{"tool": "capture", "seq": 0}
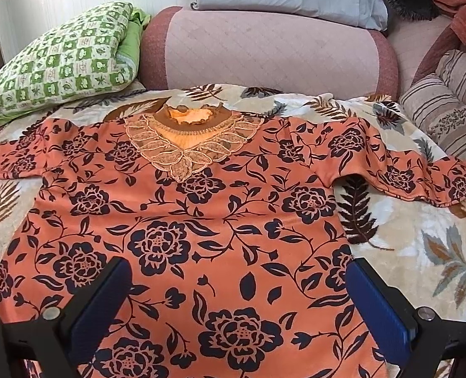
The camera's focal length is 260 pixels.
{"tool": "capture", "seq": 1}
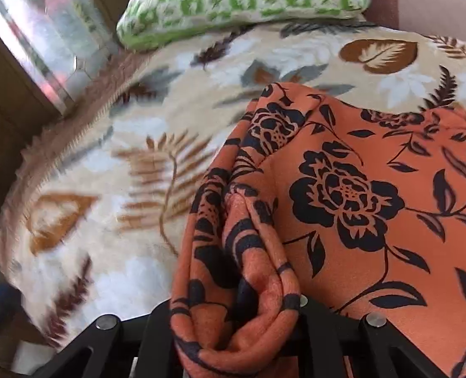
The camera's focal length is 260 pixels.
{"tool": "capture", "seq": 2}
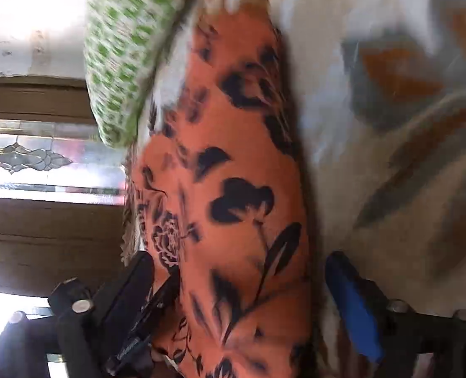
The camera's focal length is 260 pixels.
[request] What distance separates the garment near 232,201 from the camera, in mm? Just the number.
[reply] 119
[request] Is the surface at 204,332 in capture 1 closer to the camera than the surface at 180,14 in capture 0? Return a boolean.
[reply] true
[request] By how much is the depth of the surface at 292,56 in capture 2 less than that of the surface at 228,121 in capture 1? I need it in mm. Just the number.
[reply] 161
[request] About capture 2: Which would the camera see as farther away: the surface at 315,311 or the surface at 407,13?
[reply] surface at 315,311
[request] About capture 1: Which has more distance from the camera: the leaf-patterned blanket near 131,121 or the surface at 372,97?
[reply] leaf-patterned blanket near 131,121
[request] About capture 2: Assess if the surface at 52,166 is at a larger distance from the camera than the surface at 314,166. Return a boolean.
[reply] true
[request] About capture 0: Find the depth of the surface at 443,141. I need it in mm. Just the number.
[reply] 478
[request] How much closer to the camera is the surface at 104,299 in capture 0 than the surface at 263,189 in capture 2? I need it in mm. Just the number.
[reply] 34
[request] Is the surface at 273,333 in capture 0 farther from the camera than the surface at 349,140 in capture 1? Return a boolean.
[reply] true
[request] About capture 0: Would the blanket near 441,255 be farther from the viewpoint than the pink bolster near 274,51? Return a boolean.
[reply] false
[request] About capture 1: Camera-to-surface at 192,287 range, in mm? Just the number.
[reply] 80
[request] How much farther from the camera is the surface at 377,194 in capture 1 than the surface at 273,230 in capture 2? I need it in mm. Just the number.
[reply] 44
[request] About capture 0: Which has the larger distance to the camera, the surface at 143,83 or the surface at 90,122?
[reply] surface at 143,83
